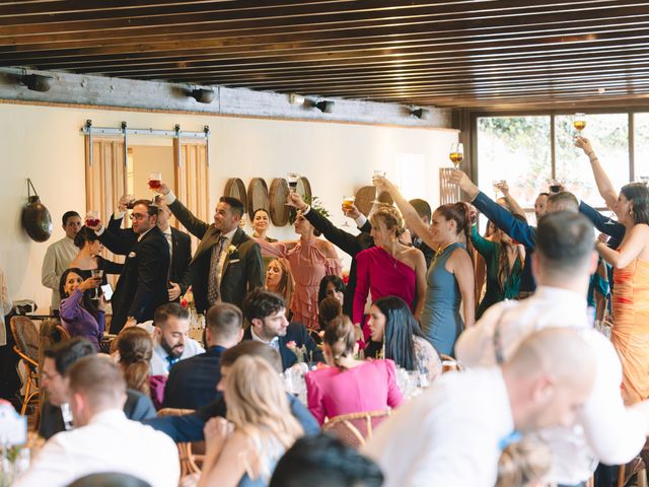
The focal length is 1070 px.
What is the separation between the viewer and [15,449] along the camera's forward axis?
3.66 m

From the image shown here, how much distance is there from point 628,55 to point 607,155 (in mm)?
7061

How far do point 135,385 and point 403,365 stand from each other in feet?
5.37

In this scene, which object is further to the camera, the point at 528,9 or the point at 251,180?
the point at 251,180

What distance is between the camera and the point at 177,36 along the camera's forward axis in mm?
8250

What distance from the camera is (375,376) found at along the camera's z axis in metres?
4.57

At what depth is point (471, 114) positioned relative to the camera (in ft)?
58.8

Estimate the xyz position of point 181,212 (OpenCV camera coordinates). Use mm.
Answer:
(-1160, -250, 8641)

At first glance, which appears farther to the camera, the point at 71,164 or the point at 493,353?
the point at 71,164

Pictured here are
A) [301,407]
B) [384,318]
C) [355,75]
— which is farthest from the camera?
[355,75]

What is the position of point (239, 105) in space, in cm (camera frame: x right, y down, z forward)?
(-101, -165, 1277)

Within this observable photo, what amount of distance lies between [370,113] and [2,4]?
896cm

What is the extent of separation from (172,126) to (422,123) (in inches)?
238

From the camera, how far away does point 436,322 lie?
21.3 feet

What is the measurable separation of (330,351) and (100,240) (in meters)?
4.72

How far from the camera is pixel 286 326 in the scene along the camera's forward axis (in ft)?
19.0

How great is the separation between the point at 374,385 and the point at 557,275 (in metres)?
1.89

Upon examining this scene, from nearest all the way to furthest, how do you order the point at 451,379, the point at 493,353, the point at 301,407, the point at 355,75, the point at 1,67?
the point at 451,379 < the point at 493,353 < the point at 301,407 < the point at 1,67 < the point at 355,75

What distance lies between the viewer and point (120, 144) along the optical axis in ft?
36.1

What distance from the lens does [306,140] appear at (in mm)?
13883

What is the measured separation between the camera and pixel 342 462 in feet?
5.16

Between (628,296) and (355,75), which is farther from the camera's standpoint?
(355,75)

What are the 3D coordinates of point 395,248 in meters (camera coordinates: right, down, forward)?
(0.46, 0.03, 6.93)
